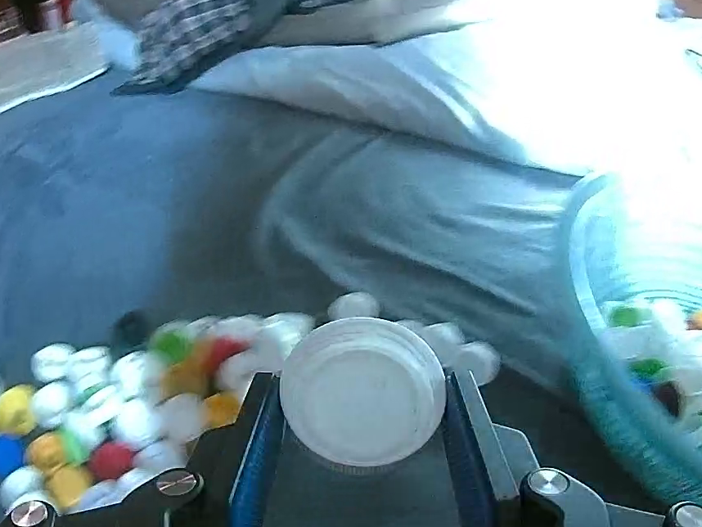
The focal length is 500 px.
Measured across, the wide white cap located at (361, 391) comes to 38 mm.
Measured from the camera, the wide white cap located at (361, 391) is 111 mm away.
